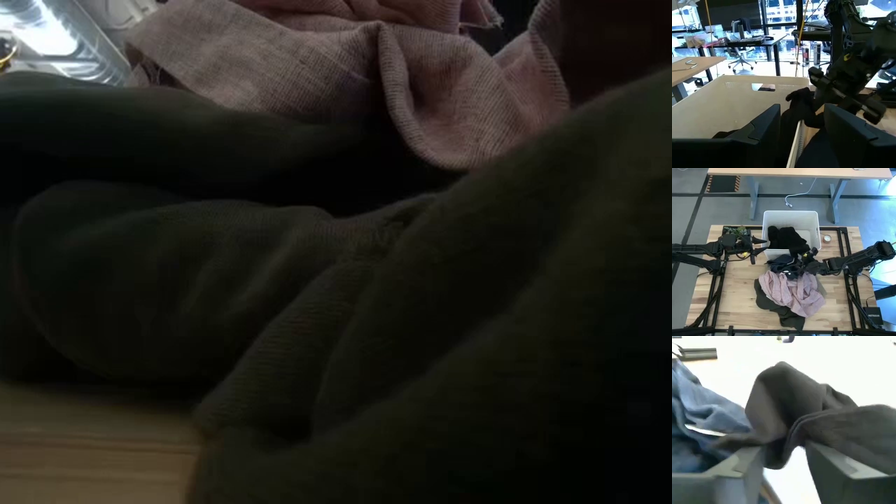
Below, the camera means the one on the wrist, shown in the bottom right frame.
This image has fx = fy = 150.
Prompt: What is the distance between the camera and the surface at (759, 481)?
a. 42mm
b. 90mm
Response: b

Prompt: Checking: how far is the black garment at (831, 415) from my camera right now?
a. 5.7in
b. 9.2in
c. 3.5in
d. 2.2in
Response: c

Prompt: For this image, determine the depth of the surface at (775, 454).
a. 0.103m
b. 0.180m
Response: a

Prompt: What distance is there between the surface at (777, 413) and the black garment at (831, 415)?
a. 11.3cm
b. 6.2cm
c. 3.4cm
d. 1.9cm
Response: c

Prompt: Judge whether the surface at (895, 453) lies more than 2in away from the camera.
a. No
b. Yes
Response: b

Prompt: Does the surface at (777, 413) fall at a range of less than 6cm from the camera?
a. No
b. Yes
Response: a

